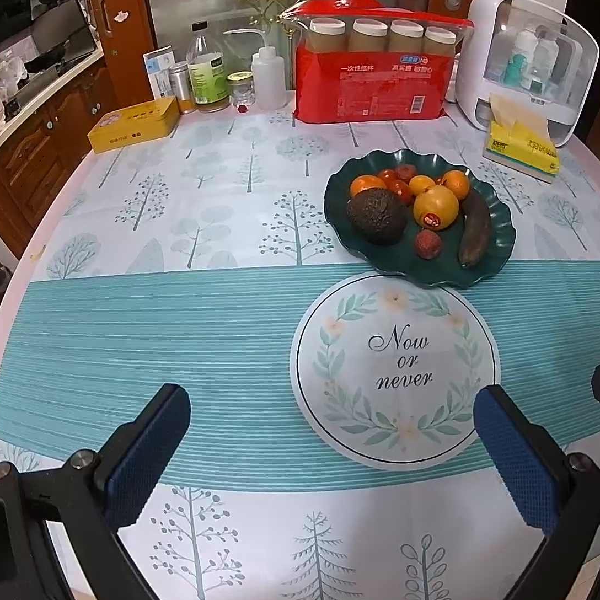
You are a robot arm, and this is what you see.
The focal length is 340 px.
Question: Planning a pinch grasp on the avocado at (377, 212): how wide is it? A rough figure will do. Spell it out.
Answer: Seven centimetres

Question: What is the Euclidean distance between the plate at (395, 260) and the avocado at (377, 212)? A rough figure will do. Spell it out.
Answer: Six centimetres

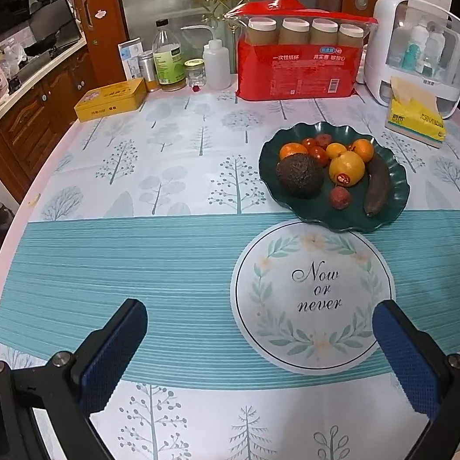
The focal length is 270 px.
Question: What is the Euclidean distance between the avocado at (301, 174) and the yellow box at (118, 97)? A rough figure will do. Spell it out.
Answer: Fifty centimetres

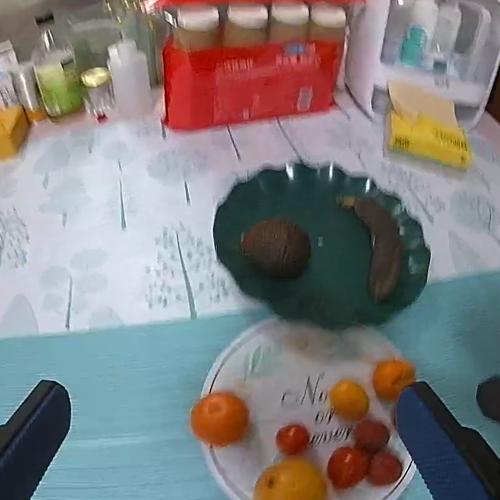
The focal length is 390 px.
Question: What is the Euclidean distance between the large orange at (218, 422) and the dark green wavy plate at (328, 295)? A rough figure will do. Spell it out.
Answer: Eighteen centimetres

